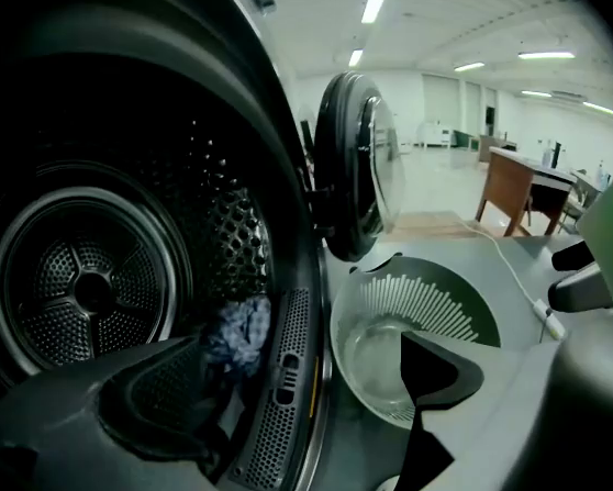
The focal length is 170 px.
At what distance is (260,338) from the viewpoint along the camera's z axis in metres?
0.28

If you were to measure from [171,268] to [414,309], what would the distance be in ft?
2.42

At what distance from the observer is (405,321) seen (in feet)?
1.57

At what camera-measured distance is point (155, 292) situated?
1.218ft

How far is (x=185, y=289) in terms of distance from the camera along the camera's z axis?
430 mm

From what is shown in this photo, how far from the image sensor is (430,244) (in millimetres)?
762

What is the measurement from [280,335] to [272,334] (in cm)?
1.6

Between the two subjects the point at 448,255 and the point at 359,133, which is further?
the point at 448,255

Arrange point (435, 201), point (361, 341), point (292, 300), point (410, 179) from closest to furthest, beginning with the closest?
point (292, 300), point (361, 341), point (435, 201), point (410, 179)

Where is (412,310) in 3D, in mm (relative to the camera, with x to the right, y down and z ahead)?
(326, 194, 442)

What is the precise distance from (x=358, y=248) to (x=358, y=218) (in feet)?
0.29

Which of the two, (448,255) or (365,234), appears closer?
(365,234)

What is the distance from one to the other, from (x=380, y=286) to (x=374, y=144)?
344mm

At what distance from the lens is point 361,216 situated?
12.03 inches

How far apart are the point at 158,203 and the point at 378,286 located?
2.056 ft

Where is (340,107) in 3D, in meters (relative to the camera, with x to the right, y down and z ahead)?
(0.050, -0.204, 0.206)

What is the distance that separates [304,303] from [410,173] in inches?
122.51

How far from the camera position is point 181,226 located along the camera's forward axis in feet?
1.29

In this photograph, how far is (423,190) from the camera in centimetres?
185.0

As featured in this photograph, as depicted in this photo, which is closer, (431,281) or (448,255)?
(431,281)

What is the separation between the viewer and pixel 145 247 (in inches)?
13.85

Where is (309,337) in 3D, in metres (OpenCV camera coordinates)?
(0.005, 0.153, 0.252)

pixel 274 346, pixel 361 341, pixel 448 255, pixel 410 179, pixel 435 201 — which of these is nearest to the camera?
pixel 274 346
